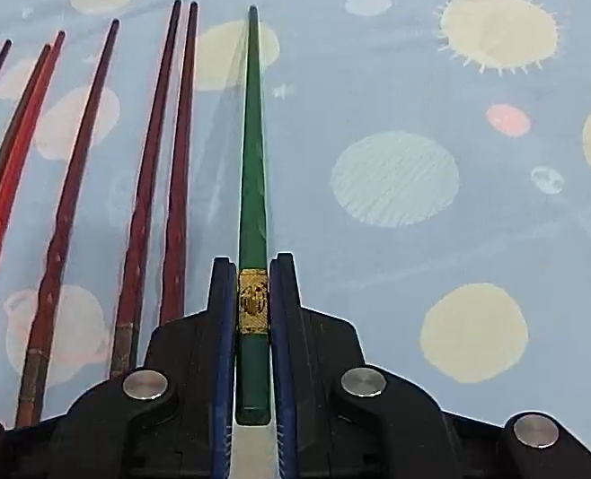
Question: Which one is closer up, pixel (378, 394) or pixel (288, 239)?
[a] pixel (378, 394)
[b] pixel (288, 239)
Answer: [a] pixel (378, 394)

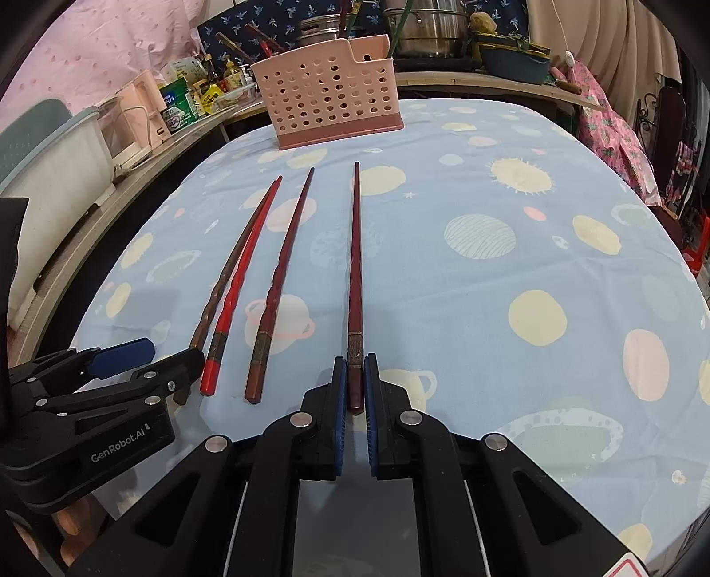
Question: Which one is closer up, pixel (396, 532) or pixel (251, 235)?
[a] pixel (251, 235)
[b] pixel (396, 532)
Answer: [b] pixel (396, 532)

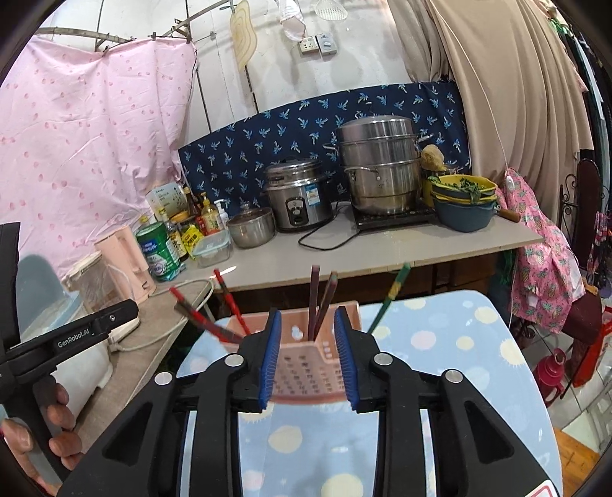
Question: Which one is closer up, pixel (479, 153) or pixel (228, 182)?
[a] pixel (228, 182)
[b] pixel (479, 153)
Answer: [b] pixel (479, 153)

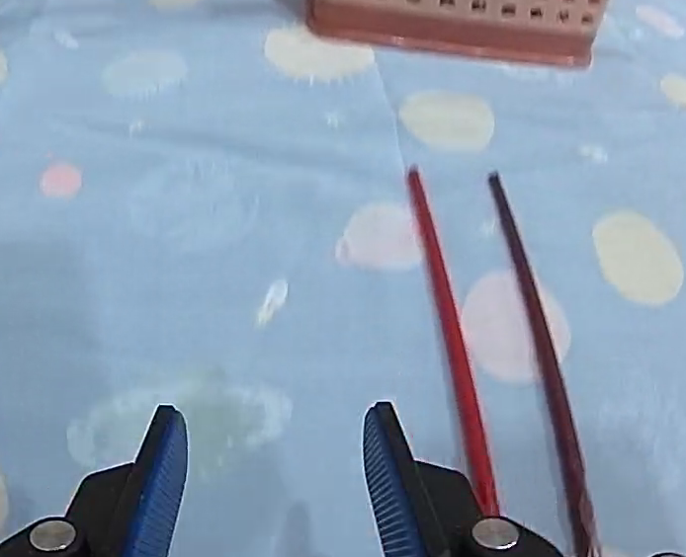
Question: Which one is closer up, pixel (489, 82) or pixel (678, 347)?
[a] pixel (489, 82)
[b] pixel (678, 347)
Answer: [b] pixel (678, 347)

